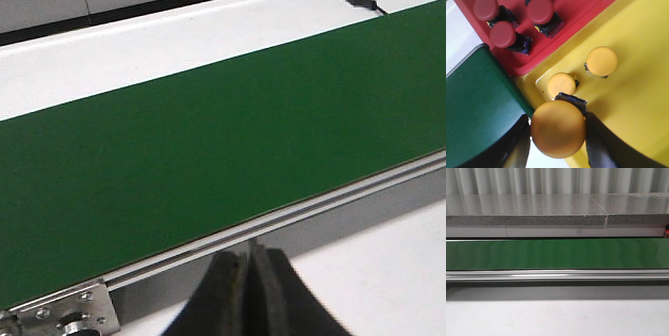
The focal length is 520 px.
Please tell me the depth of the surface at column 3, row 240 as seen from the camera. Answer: 32.2 centimetres
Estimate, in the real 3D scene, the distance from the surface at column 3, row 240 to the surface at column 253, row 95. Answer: 19.7 centimetres
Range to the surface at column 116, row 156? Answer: 36.1 centimetres
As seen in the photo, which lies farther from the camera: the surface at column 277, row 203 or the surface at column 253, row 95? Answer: the surface at column 253, row 95
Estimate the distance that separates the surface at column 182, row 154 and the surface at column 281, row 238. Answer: 10.1 centimetres
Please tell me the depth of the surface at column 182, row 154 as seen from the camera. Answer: 36.0 centimetres
